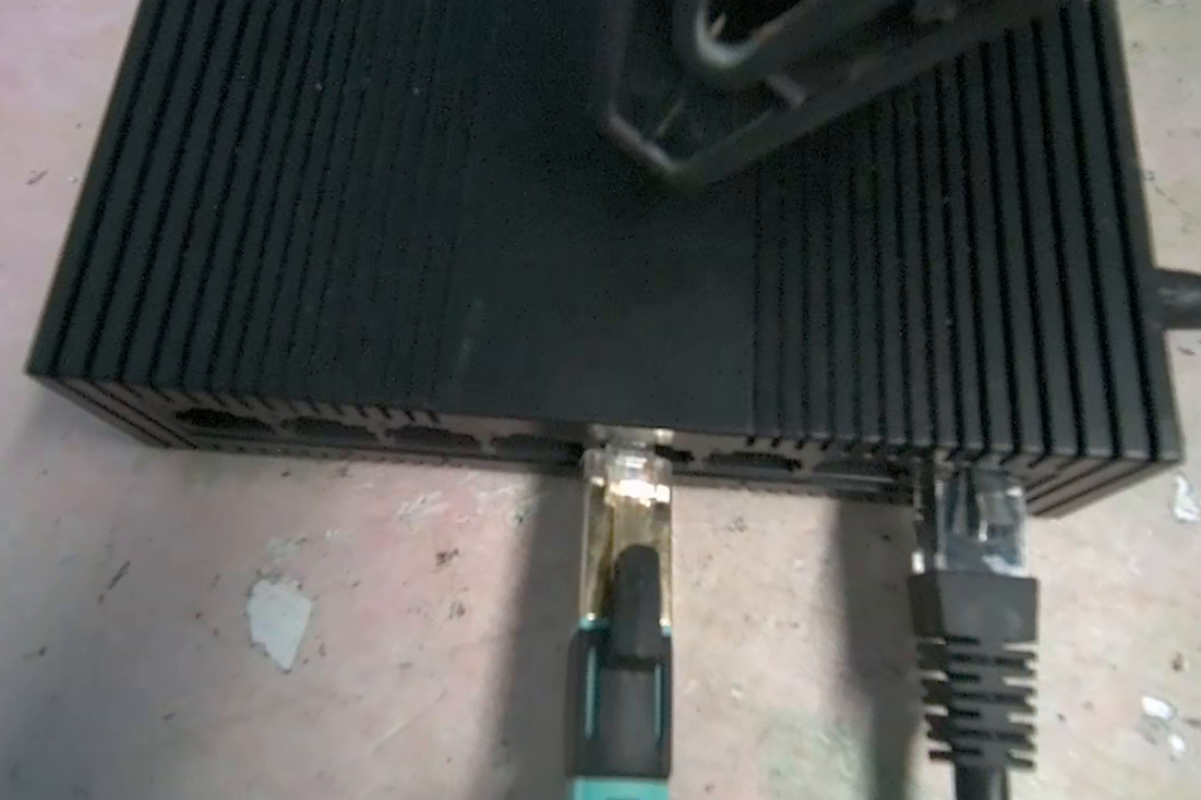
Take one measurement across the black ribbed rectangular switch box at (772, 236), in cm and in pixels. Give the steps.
Actual size ≈ 14.3 cm
Edges: (80, 194), (1151, 259)
Size in pixels = √((1151 - 80)² + (259 - 194)²) = 1073 px
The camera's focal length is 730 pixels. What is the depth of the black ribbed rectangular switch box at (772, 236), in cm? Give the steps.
Depth = focal length · actual size / size in pixels = 730 · 14.3 / 1073 = 9.7 cm
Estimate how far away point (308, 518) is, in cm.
11.3
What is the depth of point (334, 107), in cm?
10.6
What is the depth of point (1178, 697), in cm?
10.4
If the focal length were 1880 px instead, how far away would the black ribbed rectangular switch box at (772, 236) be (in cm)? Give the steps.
Depth = focal length · actual size / size in pixels = 1880 · 14.3 / 1073 = 25.1 cm
